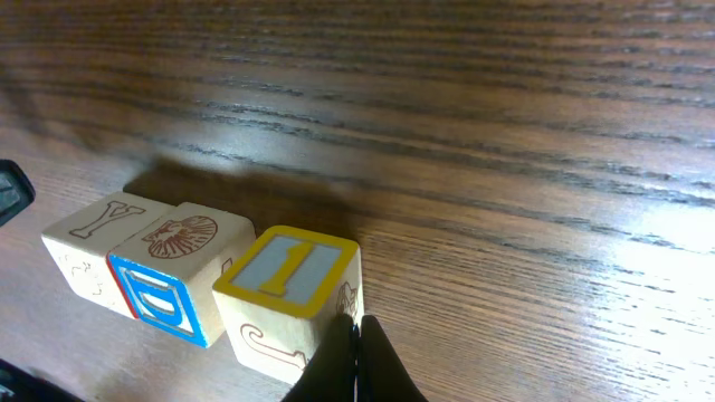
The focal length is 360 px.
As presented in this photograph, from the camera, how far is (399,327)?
4.54 inches

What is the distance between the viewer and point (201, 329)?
0.341 feet

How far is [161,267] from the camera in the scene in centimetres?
9.8

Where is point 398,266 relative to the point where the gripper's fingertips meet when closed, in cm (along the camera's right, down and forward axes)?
(1.3, -1.6, 0.8)

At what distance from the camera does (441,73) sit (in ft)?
0.24

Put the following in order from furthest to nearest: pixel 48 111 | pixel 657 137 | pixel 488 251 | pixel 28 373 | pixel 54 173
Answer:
pixel 28 373 > pixel 54 173 > pixel 48 111 > pixel 488 251 > pixel 657 137

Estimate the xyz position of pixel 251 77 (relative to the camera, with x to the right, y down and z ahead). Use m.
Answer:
(-0.026, -0.031, 0.091)

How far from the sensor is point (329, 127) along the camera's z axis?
8.9 centimetres

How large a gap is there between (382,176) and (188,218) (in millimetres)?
67

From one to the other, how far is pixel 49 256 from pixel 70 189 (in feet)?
0.26

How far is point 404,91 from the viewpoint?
77 millimetres

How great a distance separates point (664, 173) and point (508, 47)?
3.7 cm

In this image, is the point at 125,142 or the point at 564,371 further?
the point at 125,142

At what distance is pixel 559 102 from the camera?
0.219 feet

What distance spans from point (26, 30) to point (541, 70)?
0.15m

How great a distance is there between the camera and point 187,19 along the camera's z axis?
0.09 meters

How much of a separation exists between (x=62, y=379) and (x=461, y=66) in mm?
460

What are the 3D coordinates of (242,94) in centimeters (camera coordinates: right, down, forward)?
(-2.9, -2.8, 9.4)

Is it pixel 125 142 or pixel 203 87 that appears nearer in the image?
pixel 203 87

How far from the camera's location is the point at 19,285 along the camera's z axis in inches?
10.01

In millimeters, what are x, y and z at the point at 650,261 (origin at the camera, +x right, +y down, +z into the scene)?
(61, 13, 74)

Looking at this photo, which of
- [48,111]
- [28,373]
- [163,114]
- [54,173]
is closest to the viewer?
[163,114]

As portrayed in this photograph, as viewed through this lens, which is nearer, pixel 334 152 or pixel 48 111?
pixel 334 152

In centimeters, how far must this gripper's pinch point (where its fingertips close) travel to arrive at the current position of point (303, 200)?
3.9

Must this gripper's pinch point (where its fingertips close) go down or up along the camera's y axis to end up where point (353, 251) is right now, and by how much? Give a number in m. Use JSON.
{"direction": "up", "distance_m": 0.021}

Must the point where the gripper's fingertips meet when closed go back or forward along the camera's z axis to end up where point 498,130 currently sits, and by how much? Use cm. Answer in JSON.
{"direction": "back", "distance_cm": 2.1}

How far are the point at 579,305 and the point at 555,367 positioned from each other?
24 millimetres
